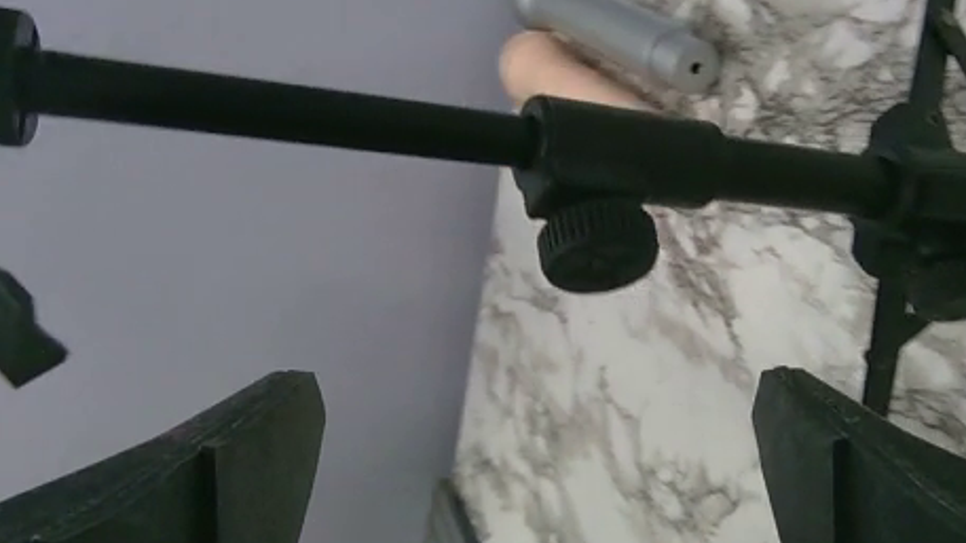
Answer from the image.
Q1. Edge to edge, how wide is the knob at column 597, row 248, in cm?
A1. 2.2 cm

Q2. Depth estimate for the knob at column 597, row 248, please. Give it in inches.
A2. 5.9 in

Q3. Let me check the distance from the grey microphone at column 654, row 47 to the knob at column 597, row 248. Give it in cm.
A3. 26.6 cm

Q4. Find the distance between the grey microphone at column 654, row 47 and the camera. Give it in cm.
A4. 39.3 cm

